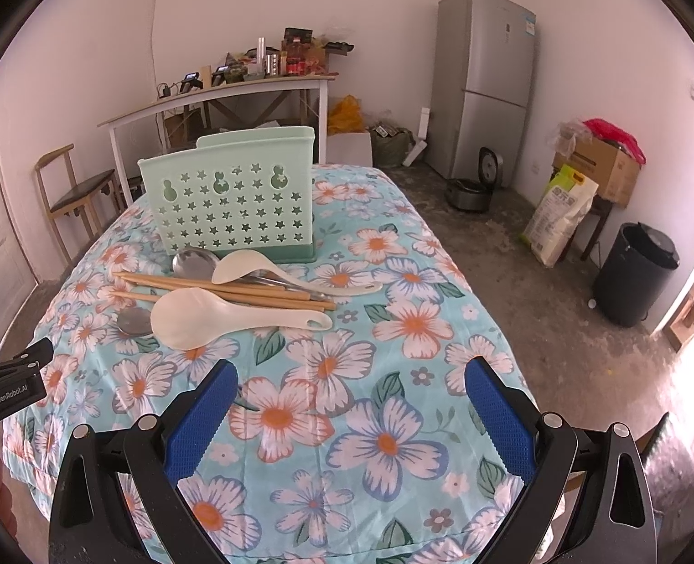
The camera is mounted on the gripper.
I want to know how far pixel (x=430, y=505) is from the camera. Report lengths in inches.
4.8

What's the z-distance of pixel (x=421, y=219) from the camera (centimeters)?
39.3

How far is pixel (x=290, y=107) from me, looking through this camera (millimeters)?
1757

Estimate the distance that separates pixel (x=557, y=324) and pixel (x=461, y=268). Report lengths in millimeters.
471

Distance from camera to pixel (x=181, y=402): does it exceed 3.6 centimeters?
yep

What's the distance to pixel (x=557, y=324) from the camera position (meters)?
0.857

